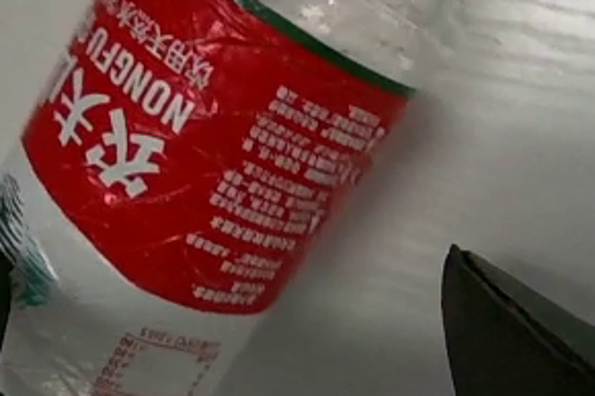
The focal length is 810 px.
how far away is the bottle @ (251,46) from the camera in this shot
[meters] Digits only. 0.126
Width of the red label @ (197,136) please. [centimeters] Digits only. 5.4
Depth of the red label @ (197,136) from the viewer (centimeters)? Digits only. 13.0
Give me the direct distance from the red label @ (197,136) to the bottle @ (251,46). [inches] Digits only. 0.7
